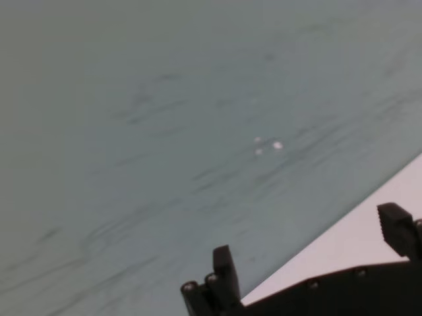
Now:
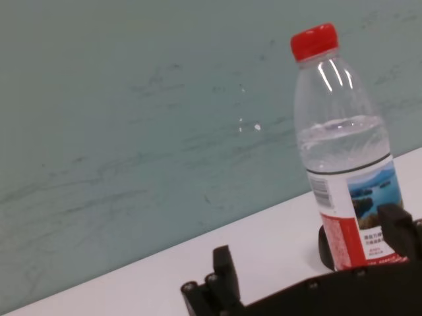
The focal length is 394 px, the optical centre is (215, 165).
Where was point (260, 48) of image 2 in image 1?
[267, 43]
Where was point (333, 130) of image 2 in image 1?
out of view
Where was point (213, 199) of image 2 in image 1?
[240, 251]
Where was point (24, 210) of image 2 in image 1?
out of view
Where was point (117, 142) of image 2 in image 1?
[102, 199]
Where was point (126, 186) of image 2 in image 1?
[124, 262]
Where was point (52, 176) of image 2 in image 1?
[5, 273]
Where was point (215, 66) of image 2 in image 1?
[218, 71]
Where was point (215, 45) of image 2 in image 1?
[214, 44]
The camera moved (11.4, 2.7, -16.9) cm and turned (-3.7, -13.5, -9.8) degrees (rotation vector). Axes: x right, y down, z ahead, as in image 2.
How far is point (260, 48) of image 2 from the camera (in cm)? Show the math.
Match in image 1: (267, 43)
Lens distortion: small
Without the rotation = (267, 43) rotated by (3.7, 13.5, 9.8) degrees = (393, 25)
Parallax in x = 393 - 260 = 133 px
Pixels from centre = 393 - 215 = 178 px
Depth = (focal length * move right - pixels from centre * move ahead) / parallax = (394 * 11.4 - 178 * (-16.9)) / 133 = (4491.6 - (-3008.2)) / 133 = 7499.8 / 133 = 56.4 cm
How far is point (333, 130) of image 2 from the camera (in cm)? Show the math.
Match in image 1: out of view, so can't triangulate
Estimated depth: about 28.2 cm
